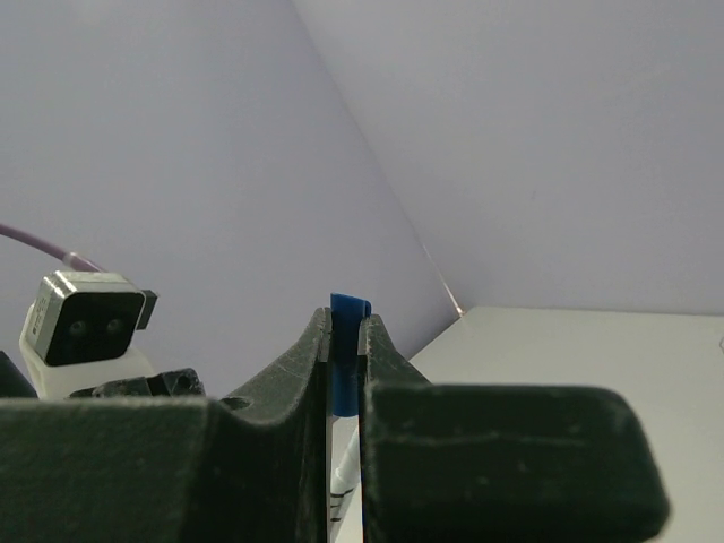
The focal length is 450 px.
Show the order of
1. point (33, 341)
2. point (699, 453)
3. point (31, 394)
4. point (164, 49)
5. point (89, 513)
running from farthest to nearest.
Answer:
point (164, 49) > point (699, 453) > point (31, 394) > point (33, 341) > point (89, 513)

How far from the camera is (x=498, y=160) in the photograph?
2.259ft

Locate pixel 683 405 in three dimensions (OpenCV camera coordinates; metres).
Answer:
(0.325, 0.142, 0.456)

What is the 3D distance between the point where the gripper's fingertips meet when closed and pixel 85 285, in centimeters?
15.0

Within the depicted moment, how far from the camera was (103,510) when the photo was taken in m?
0.029

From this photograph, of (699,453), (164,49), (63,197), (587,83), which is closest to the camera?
(699,453)

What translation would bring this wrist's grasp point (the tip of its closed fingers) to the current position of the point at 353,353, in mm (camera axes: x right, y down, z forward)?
(-2, 11, -5)

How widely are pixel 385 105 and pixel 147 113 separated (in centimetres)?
40.6

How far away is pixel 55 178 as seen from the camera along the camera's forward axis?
25.70 inches

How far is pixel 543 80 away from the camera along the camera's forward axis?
1.848 ft

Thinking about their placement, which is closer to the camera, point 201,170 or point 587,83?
point 587,83

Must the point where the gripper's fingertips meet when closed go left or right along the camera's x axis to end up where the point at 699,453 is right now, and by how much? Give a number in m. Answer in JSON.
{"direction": "right", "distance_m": 0.303}

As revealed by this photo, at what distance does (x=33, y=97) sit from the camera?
64.3 centimetres

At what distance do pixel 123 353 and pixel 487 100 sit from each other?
1.911ft

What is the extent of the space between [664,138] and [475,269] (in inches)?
16.99

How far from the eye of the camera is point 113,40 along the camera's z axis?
2.285 ft

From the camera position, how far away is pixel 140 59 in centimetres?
71.4

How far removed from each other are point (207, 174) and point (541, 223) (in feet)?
1.826

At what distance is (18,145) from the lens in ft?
2.075

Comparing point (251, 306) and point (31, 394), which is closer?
point (31, 394)

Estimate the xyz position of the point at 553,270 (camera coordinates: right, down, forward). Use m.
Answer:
(0.298, 0.004, 0.723)

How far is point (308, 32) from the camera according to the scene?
866mm

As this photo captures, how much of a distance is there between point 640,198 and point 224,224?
630 mm

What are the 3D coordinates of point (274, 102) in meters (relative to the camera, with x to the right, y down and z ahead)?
(-0.178, -0.307, 0.821)

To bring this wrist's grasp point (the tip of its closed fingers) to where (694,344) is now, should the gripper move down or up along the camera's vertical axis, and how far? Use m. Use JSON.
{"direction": "down", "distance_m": 0.074}

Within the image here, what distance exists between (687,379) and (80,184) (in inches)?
33.31

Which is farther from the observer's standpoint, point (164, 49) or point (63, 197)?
point (164, 49)
